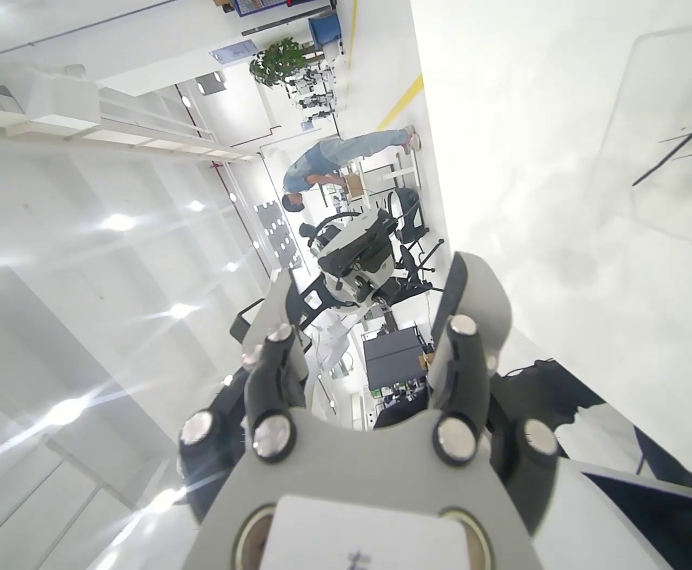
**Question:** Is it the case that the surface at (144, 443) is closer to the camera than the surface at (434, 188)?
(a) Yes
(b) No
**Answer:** b

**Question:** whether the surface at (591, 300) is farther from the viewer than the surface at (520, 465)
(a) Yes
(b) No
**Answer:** a

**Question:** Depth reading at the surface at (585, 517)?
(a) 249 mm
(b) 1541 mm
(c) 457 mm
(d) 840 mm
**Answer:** a

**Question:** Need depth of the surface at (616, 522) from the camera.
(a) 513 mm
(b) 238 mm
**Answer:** b

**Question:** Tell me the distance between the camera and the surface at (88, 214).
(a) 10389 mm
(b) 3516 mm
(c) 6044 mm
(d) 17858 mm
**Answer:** b

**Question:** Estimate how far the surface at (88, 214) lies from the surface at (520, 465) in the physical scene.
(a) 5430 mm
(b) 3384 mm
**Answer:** a

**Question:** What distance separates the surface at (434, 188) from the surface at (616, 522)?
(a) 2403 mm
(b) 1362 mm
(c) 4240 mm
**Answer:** a

